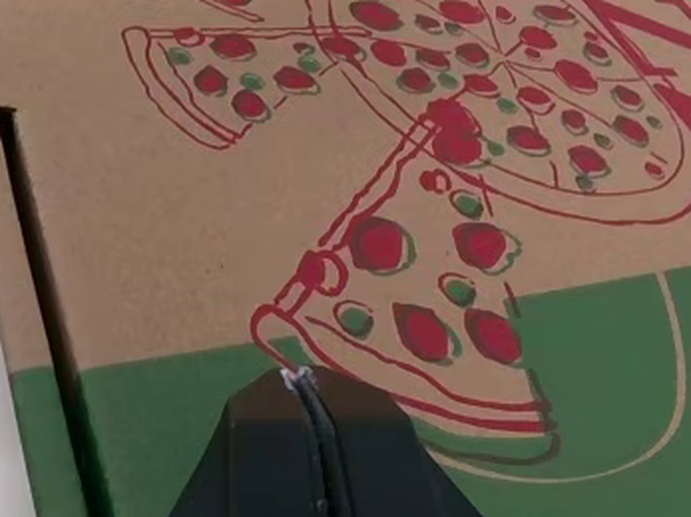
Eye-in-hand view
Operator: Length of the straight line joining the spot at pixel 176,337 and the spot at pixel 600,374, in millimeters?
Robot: 66
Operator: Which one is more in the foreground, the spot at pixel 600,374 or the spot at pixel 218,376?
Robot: spot at pixel 218,376
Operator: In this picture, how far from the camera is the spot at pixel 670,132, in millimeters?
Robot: 180
